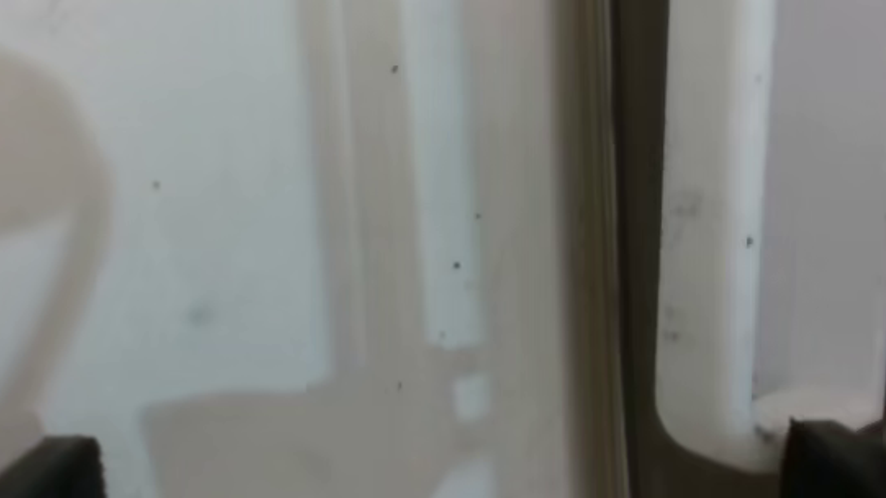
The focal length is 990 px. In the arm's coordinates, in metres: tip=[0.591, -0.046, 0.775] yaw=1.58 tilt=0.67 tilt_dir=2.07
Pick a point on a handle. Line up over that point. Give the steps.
Handle: pixel (714, 158)
Going straight down, the gripper lands at: (263, 393)
Error right in the image ≈ 0.025 m
Error up in the image ≈ 0.038 m
Image right, in the arm's axes = (cos(yaw), sin(yaw)) = (cos(1.58), sin(1.58)) = (-0.009, 1.000)
Image up, in the arm's axes = (-sin(yaw), cos(yaw)) = (-1.000, -0.009)
Move = error right × image right + error up × image up = 0.025 × (-0.009, 1.000) + 0.038 × (-1.000, -0.009) = (-0.038, 0.025) m
New position = tip + move = (0.591, -0.046) + (-0.038, 0.025) = (0.553, -0.021) m
Distance to move = √((-0.038)² + 0.025²) = 0.045 m
Lined up already (within 0.02 m)? 0.045 ≥ 0.02, so no
